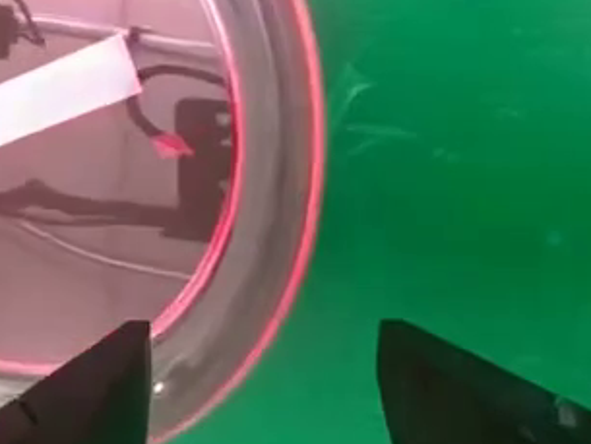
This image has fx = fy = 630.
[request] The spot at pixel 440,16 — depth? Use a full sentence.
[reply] The z-distance from the camera to the spot at pixel 440,16 is 0.108 metres.
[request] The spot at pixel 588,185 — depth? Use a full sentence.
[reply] The z-distance from the camera to the spot at pixel 588,185 is 0.110 metres.
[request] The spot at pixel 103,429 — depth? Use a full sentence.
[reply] The z-distance from the camera to the spot at pixel 103,429 is 0.071 metres.
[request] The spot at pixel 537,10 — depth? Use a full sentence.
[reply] The z-distance from the camera to the spot at pixel 537,10 is 0.106 metres.
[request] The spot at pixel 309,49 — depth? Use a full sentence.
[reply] The z-distance from the camera to the spot at pixel 309,49 is 0.114 metres.
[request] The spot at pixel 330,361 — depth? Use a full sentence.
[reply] The z-distance from the camera to the spot at pixel 330,361 is 0.129 metres.
